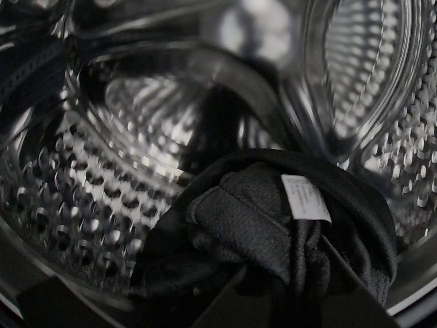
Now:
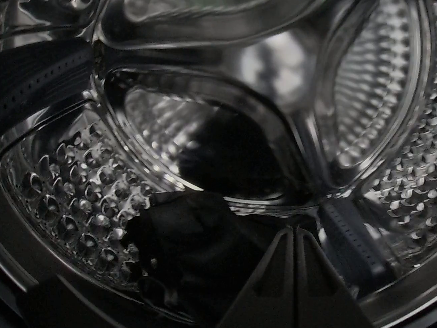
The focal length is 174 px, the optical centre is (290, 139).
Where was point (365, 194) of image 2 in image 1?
[366, 163]
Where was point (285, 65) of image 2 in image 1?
[268, 27]
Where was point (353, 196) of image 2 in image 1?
[353, 167]
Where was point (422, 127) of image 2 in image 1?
[419, 87]
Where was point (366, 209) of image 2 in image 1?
[368, 179]
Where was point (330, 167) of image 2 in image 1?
[326, 138]
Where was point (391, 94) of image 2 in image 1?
[384, 56]
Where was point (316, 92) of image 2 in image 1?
[304, 55]
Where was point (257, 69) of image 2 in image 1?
[238, 34]
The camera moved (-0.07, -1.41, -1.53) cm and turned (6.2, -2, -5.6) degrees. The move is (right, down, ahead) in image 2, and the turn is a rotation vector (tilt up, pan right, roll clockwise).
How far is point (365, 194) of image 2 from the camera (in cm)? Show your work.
In image 1: (366, 163)
Lens distortion: too large to triangulate
Estimated depth ≈ 28.9 cm
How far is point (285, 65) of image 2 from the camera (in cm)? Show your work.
In image 1: (268, 27)
Lens distortion: too large to triangulate
Estimated depth ≈ 18.5 cm
